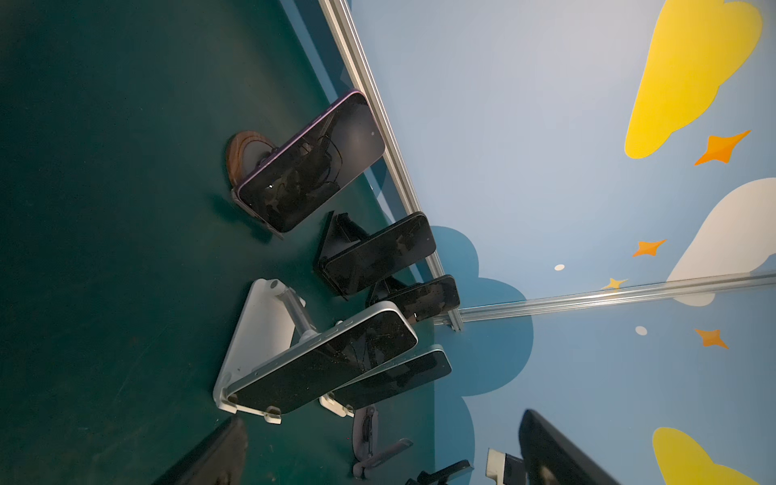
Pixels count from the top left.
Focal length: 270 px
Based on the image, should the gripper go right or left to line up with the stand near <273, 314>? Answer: left
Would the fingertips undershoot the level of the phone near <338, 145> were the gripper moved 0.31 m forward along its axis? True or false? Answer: false
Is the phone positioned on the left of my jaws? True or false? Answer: true
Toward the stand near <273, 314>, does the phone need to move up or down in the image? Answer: down
